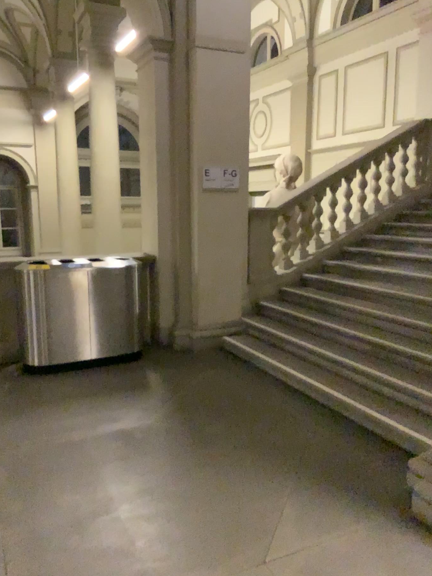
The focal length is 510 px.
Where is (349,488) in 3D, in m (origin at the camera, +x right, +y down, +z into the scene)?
(0.73, 1.10, 2.81)

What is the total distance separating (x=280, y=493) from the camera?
9.03ft

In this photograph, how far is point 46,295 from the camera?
463cm

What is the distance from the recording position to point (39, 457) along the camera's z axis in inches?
124

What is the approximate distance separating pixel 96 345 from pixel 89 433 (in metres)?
1.55

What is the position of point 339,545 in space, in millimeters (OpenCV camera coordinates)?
(567, 1181, 2338)

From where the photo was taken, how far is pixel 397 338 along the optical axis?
4313 mm

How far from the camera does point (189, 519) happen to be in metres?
2.52

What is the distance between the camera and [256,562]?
2.22 m

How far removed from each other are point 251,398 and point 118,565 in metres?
2.08

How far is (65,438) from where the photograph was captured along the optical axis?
340 centimetres

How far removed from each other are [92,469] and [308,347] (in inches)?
95.1

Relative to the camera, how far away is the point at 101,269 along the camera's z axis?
15.8 feet

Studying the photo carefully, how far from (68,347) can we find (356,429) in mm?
2723

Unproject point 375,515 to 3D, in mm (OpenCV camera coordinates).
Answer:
(805, 1144, 2575)

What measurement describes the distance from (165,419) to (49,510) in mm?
1226

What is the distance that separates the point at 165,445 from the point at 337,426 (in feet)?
3.99

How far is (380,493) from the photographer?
276 cm
